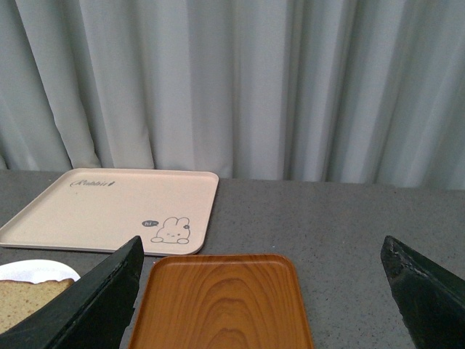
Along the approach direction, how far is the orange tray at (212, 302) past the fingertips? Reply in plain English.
Only counting the approach direction, the orange tray at (212, 302) is forward of the fingertip plane by 18cm.

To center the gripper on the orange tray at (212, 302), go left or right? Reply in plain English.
The lateral correction needed for the orange tray at (212, 302) is to the left.

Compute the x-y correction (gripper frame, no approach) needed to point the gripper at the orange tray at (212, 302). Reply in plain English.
To center the orange tray at (212, 302) on the tool axis, the gripper moves 4cm left and 28cm down.

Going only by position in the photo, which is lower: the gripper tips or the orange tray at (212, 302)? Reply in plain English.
The orange tray at (212, 302) is lower in the photo.

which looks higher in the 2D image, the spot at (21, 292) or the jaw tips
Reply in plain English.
In the 2D image, the jaw tips appear higher than the spot at (21, 292).

